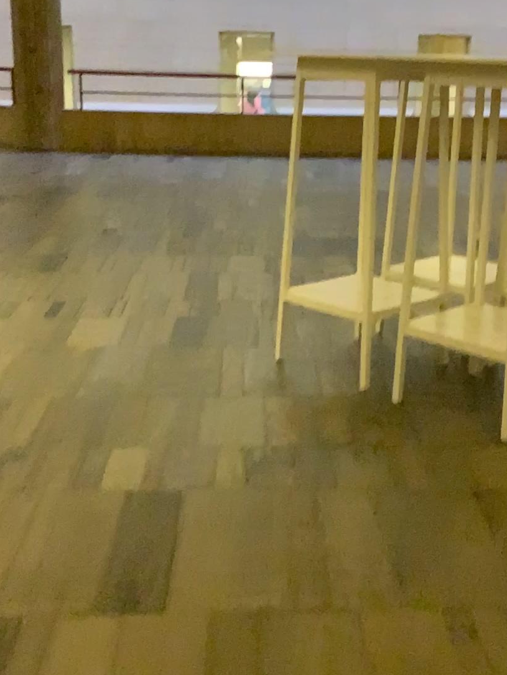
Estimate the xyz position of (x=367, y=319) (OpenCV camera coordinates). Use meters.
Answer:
(0.43, -0.07, 3.71)

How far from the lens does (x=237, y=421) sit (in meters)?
3.18

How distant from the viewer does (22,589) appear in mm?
2241

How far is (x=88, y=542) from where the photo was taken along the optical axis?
7.99ft

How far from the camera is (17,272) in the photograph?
5003 millimetres

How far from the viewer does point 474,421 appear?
10.5 ft

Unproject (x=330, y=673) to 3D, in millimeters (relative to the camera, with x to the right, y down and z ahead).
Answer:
(149, 646, 1940)

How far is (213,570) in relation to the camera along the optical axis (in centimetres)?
231

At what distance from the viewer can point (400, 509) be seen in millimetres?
2597

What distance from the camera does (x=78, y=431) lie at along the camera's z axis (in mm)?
3102

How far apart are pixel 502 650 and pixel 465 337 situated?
5.32ft

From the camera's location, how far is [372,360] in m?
3.78

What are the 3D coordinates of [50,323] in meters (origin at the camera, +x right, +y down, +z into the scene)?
(-0.85, -0.06, 4.18)
